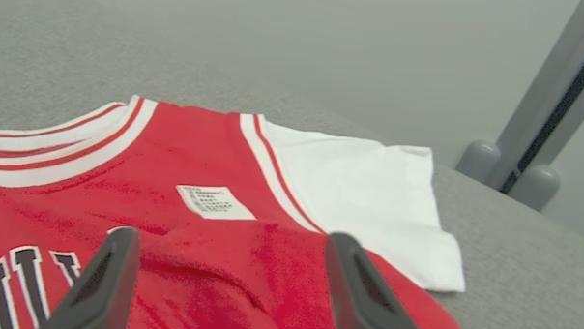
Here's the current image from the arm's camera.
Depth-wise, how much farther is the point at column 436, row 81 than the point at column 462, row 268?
0.338m

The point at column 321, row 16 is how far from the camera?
0.645m

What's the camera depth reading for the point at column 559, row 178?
0.577m

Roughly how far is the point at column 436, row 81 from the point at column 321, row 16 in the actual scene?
0.168m

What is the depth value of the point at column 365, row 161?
0.326m

